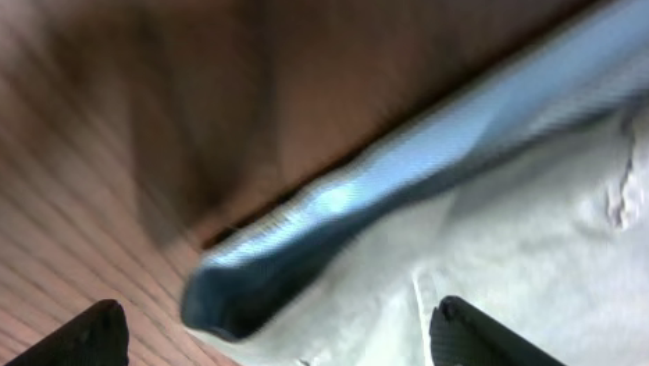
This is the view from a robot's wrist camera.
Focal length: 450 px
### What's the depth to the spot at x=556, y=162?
12.7 cm

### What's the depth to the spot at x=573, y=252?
16.4 cm

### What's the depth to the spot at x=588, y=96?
11.2 cm

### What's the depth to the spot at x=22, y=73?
6.9 cm

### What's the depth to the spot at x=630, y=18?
9.8 cm

